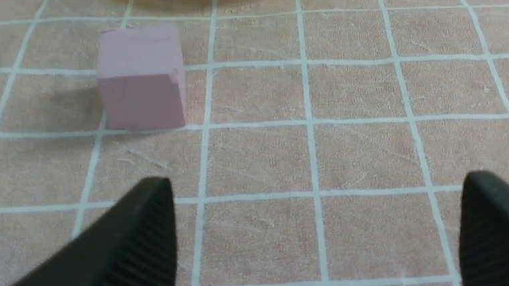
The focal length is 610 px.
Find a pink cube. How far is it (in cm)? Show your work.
Pixel: (141, 77)
Edges: (135, 28), (146, 131)
Apparent size = sqrt((146 - 135)^2 + (131 - 28)^2) = 104 px
Real size ≈ 4.4 cm
Distance = focal length * real size / apparent size = 610 * 4.4 / 104 = 25.8 cm
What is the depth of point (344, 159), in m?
0.247
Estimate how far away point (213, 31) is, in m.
0.313
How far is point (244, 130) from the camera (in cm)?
26.0
